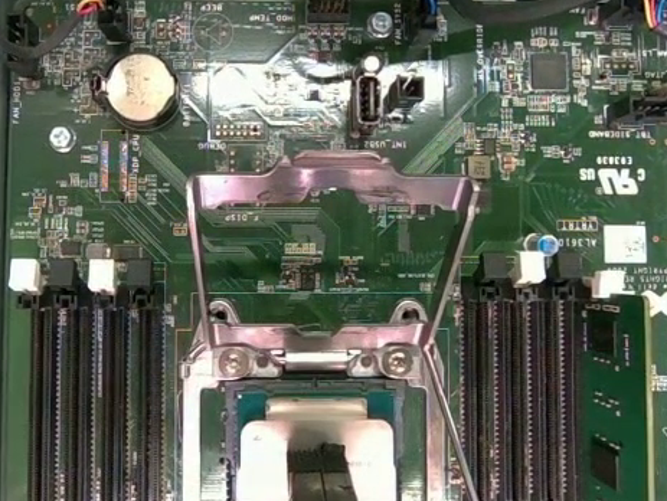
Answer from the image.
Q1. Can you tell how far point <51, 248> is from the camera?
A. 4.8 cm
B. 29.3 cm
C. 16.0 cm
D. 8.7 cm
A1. C.

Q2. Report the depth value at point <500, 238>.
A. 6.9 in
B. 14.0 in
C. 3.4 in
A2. A.

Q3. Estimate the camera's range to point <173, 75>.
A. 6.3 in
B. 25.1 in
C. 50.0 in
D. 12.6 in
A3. A.

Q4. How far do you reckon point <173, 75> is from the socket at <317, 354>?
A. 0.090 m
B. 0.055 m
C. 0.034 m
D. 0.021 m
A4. A.

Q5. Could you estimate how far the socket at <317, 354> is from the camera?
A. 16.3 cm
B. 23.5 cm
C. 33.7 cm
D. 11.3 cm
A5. A.

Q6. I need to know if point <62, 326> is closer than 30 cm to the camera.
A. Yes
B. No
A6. A.

